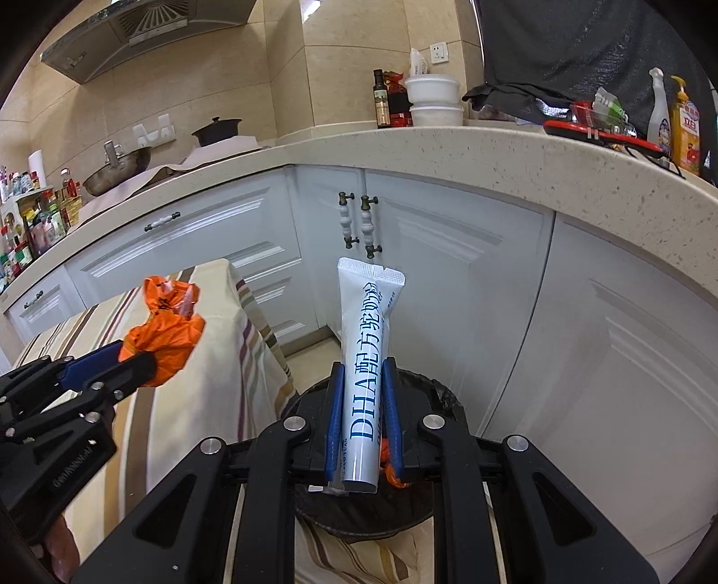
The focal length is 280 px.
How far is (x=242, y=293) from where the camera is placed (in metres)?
0.473

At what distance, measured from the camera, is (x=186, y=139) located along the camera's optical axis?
0.890 meters

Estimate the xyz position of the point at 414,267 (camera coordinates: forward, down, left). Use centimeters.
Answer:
(43.0, -5.5, -8.2)

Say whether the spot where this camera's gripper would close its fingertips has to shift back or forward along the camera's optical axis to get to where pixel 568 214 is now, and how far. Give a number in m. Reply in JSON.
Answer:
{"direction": "forward", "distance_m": 0.032}

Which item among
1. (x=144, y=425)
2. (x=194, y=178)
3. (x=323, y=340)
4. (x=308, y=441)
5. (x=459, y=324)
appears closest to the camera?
(x=308, y=441)

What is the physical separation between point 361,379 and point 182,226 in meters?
0.779

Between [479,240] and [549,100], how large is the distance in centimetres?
62.9

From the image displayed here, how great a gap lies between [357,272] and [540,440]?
1.164 ft

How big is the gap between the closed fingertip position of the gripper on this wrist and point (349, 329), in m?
0.025

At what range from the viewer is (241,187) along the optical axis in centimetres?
68.4

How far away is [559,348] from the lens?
24.0cm

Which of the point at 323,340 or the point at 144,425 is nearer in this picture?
the point at 144,425

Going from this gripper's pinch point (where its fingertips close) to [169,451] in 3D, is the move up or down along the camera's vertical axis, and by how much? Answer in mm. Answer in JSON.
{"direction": "down", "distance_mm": 84}

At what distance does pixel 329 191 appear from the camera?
59.0cm

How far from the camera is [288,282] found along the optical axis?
92.0 cm

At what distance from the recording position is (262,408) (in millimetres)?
329

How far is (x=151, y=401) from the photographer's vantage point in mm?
199

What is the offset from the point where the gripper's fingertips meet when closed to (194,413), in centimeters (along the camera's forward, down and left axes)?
(6.3, 5.9, 14.7)

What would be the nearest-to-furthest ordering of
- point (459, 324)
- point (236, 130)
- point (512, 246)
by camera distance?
point (512, 246) → point (459, 324) → point (236, 130)

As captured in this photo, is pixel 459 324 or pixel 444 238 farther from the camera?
pixel 459 324

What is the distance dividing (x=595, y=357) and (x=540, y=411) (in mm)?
123

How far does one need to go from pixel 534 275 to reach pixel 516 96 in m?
0.671

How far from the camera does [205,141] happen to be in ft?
2.464

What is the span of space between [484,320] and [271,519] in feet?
1.125

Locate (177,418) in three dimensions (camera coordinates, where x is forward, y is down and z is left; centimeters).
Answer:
(18.5, 10.2, 16.3)

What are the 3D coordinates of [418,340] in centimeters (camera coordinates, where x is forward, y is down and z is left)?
(50.2, 7.0, -10.4)

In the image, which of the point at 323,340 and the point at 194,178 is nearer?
the point at 194,178
